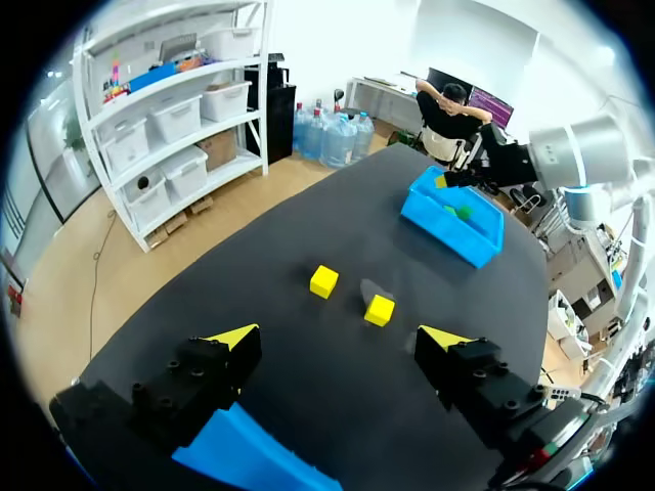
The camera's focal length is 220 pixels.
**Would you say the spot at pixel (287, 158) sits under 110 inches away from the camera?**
Yes

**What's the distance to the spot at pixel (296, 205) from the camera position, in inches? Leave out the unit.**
16.7

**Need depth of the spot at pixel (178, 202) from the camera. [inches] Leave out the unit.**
44.1

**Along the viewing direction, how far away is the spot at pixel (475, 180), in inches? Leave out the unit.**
11.5

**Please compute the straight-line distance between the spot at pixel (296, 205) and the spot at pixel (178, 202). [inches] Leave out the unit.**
47.8

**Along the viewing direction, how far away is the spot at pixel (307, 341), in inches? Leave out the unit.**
10.7

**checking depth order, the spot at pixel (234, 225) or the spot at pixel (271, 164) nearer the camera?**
spot at pixel (234, 225)

